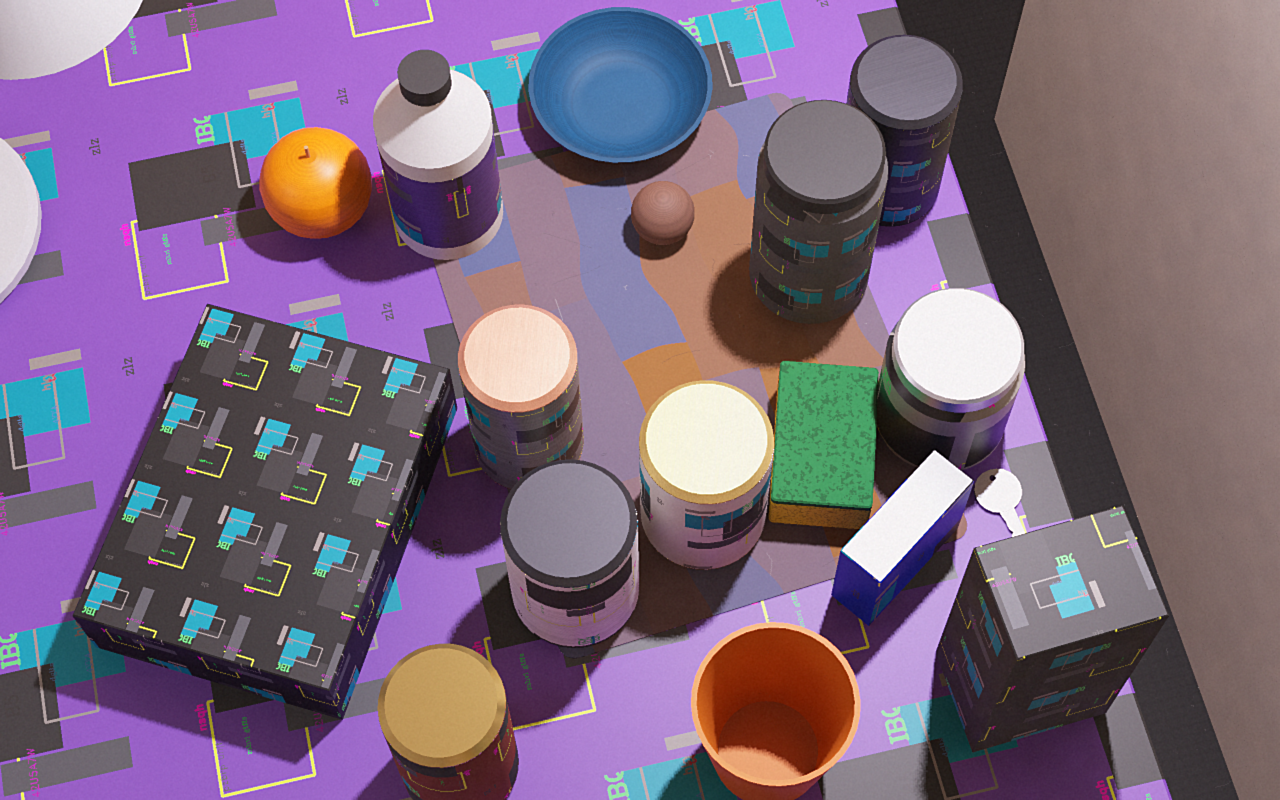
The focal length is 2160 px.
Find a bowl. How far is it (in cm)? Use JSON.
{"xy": [620, 84], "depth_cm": 140.2}
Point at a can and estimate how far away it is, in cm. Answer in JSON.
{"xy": [521, 391], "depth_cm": 118.0}
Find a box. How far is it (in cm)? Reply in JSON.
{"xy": [901, 537], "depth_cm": 119.4}
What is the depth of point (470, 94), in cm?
125.7
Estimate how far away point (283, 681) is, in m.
1.190
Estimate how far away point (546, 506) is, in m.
1.164
